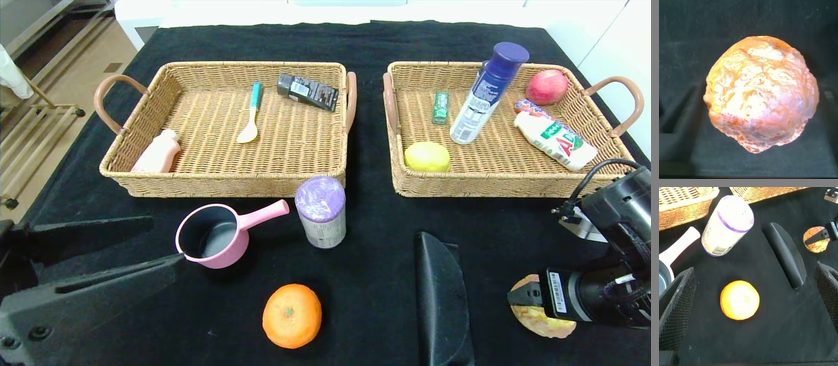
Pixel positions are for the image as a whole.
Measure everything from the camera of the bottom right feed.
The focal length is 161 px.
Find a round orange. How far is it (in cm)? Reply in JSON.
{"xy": [740, 301], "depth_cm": 28.5}
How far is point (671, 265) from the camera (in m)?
0.29
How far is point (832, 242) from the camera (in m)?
0.55
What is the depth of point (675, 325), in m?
0.08
